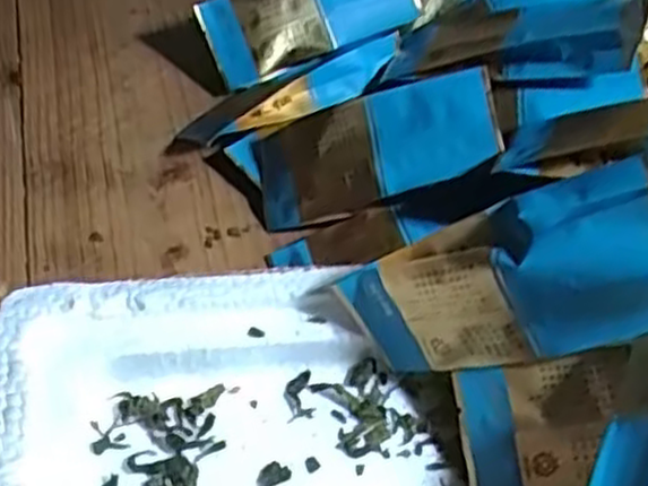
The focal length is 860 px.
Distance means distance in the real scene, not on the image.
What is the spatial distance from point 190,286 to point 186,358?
3.1cm

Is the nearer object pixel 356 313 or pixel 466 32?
pixel 356 313

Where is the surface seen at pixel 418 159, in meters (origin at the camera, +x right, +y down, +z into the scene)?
(0.047, -0.042, 0.431)

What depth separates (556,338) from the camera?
331 millimetres

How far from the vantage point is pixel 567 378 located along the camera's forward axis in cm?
34.0

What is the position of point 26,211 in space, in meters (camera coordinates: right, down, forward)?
(-0.156, -0.016, 0.447)

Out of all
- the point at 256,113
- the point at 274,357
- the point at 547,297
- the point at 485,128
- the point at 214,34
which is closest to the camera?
the point at 547,297

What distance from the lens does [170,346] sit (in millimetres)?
350

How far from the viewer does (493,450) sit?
13.59 inches

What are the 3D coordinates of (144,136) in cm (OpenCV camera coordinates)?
(-10.7, -6.3, 50.7)

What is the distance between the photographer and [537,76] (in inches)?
17.69

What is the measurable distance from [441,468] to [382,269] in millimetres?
86

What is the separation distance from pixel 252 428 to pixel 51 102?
0.272 metres

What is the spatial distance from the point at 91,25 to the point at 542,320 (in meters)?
0.393

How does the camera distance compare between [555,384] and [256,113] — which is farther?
[256,113]

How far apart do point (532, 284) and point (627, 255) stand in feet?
0.113

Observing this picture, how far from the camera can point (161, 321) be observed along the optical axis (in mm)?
353

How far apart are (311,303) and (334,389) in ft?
0.125

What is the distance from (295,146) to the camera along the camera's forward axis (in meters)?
0.463

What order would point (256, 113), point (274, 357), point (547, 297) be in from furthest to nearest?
point (256, 113) > point (274, 357) > point (547, 297)

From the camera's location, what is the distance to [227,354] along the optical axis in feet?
1.173

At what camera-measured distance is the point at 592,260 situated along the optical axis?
30.6 cm

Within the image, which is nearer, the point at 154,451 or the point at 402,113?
the point at 154,451
